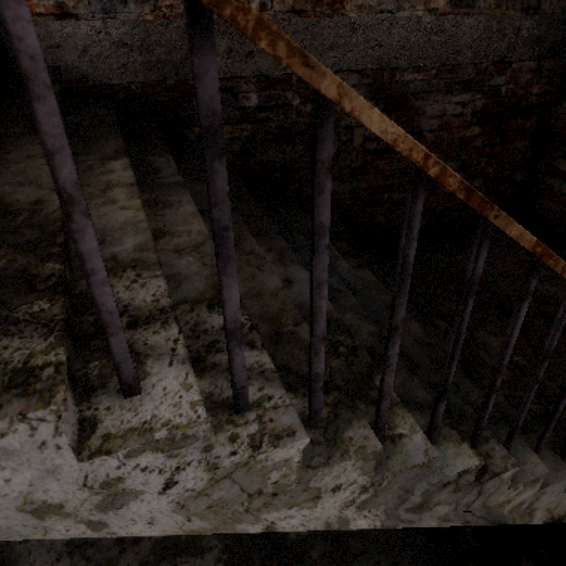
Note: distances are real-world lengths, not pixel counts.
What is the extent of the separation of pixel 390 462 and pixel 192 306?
0.71 meters

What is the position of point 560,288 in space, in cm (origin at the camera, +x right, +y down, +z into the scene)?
(214, 4, 344)

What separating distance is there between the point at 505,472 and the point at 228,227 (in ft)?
4.42

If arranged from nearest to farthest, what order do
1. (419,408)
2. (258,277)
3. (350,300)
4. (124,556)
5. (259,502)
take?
(259,502), (419,408), (258,277), (350,300), (124,556)

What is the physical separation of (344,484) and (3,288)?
0.88m

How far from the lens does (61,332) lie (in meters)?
0.89

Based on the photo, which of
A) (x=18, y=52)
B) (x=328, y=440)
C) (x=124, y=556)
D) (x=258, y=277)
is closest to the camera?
(x=18, y=52)

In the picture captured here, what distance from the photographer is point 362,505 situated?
1.29 metres

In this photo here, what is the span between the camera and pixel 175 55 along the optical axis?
9.01ft

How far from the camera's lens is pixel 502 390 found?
239 centimetres

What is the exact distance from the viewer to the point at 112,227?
1.50 meters

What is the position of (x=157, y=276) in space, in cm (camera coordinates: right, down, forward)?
(-32, -1, 128)

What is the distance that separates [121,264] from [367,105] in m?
0.84

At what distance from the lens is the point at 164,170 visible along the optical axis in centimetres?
223

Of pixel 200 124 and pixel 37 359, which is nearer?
pixel 200 124

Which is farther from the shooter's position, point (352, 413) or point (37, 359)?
point (352, 413)

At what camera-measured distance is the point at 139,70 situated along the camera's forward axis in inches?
108

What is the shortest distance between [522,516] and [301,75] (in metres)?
1.98

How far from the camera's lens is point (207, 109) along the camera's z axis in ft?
2.30

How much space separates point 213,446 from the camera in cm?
102

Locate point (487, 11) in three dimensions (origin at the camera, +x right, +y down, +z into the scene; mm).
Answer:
(1415, -1860, 3175)

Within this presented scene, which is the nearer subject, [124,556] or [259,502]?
[259,502]

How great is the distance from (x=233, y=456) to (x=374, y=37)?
2.89m
